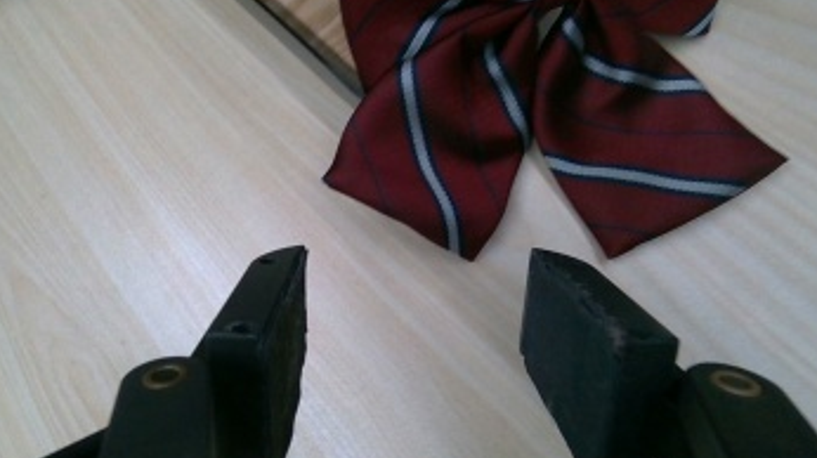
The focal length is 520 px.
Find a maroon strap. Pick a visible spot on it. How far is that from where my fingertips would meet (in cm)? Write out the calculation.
Where the fingertips would meet: pixel (405, 277), depth ≈ 11.2 cm
Maroon strap: pixel (652, 156), depth ≈ 17.3 cm
Forward = object depth − fingertip depth = 17.3 − 11.2 = 6.1 cm
Right of the fingertips ≈ 8.8 cm
Down from the fingertips ≈ -3.7 cm
Straight-line distance = √(forward² + right² + down²) = √(6.1² + 8.8² + (-3.7)²) = 11.3 cm
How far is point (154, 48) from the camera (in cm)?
23.6
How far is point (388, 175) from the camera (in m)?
0.170
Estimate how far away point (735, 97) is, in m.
0.176
